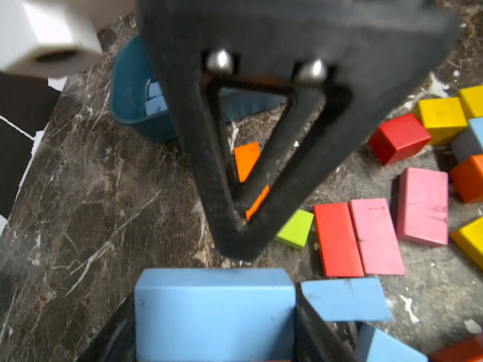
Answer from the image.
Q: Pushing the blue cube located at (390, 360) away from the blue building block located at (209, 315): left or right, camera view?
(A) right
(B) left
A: (A)
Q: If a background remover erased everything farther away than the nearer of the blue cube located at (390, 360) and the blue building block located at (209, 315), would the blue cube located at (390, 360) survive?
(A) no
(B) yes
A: (A)
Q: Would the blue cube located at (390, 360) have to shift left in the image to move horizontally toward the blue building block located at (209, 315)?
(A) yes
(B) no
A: (A)
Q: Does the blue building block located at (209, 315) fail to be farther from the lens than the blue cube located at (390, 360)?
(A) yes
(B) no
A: (A)
